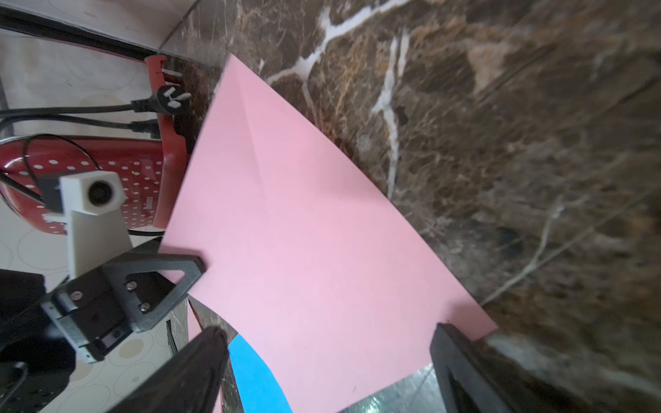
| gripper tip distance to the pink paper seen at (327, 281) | 4 cm |
